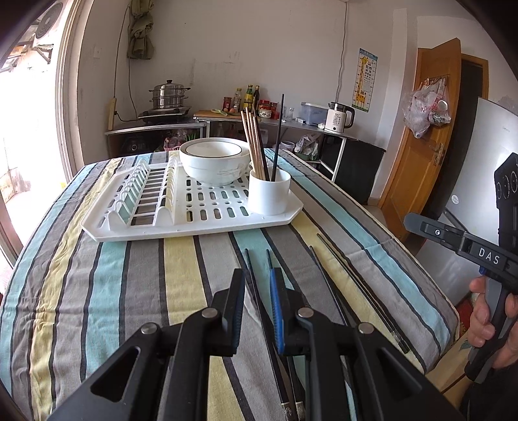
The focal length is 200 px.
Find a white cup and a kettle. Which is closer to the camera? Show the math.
White cup: pixel (267, 196), depth ≈ 30.5 cm
Kettle: pixel (337, 116), depth ≈ 118.3 cm
Depths: 30.5 < 118.3
Closer to the camera: white cup
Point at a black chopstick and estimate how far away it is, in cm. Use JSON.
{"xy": [373, 301], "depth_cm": 21.5}
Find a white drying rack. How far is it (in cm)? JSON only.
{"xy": [146, 200], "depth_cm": 32.6}
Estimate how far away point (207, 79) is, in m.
1.272
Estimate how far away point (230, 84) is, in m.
1.325
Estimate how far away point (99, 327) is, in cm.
13.9
